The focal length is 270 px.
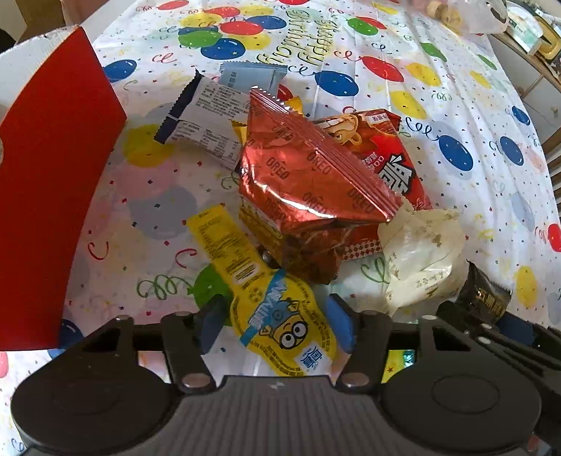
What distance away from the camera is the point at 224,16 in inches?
10.52

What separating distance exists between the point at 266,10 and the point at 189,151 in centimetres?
25.3

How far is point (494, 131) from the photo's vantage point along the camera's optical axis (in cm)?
24.6

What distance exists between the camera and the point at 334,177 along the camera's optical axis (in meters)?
0.098

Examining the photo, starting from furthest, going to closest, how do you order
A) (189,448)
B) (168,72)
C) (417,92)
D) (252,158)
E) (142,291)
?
1. (417,92)
2. (168,72)
3. (142,291)
4. (252,158)
5. (189,448)

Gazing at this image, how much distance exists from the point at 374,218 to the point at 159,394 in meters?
0.083

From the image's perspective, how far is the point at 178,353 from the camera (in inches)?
2.73

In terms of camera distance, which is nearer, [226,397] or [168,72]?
[226,397]

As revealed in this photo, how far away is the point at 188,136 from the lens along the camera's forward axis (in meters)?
0.178

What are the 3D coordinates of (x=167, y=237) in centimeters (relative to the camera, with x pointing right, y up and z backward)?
(-7.6, -0.6, -17.1)

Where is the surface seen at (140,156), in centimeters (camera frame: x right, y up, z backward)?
(-11.1, 5.8, -19.0)

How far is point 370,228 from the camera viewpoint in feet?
0.543

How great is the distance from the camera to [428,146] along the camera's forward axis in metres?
0.218

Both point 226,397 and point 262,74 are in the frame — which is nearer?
point 226,397

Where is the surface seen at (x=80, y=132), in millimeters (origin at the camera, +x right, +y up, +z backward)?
(-139, 68, -143)

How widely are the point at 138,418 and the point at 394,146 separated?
19.9cm

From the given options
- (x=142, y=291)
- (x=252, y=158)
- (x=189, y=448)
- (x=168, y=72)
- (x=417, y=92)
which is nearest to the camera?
(x=189, y=448)

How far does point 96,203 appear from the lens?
174 millimetres

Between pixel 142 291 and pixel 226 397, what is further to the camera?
pixel 142 291

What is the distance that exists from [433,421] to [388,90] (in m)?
0.281

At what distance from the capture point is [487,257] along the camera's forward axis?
0.188m

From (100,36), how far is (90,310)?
0.369 metres

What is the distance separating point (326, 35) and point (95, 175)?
0.949 feet
